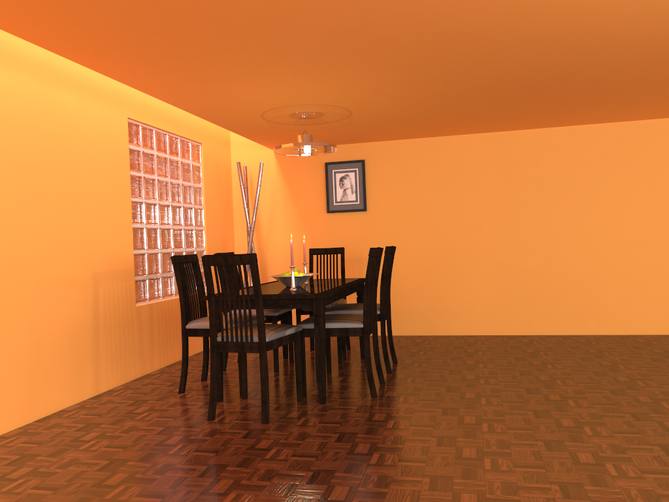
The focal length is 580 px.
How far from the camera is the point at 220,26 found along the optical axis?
2312 mm

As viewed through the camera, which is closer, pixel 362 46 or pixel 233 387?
pixel 362 46

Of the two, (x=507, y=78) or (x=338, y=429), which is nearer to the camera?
(x=338, y=429)

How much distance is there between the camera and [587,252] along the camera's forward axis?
15.5 ft

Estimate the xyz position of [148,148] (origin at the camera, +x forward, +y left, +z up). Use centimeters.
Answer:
(407, 131, 72)

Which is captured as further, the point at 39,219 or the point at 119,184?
the point at 119,184

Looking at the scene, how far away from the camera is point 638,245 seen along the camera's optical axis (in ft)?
15.2

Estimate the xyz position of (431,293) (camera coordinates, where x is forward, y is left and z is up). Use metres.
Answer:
(5.03, -0.84, -0.37)

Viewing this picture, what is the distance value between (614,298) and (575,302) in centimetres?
29

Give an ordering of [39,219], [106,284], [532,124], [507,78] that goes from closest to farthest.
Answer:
[39,219]
[507,78]
[106,284]
[532,124]

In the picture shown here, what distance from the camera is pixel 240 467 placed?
7.19 ft

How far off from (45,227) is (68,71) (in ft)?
3.00

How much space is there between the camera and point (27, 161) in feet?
9.62

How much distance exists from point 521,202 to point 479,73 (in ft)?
6.46

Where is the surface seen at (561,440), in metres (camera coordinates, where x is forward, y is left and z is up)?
(2.33, -0.91, -0.76)

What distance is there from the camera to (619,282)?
4681 millimetres

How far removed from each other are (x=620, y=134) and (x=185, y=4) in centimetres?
382

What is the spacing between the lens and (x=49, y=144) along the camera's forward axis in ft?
10.1

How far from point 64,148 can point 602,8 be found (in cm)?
274

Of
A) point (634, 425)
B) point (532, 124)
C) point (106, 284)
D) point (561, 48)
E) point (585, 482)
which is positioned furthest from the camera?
point (532, 124)

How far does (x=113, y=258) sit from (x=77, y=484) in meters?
1.77

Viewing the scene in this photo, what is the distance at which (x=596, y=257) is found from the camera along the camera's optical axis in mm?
4715

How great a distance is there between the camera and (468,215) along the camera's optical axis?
16.2 ft
